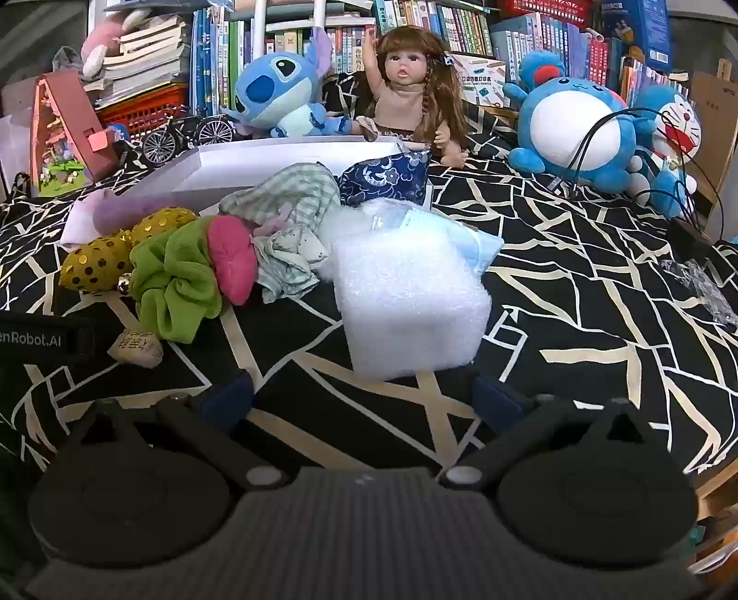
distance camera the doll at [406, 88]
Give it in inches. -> 18.1 inches
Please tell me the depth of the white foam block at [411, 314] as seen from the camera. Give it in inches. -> 5.4 inches
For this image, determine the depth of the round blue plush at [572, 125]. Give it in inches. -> 15.4 inches
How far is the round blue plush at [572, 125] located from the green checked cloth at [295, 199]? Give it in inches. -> 17.2 inches
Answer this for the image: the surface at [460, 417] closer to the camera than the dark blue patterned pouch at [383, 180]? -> yes
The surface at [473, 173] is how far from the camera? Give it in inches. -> 17.0 inches
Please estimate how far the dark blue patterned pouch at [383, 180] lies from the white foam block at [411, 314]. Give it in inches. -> 5.1 inches
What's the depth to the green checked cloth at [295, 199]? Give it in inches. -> 7.9 inches
